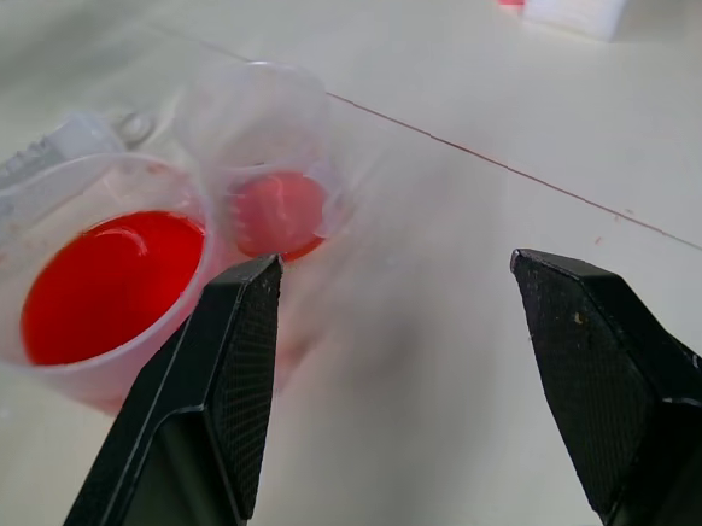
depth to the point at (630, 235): 29cm
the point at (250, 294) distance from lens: 7cm
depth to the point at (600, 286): 7cm
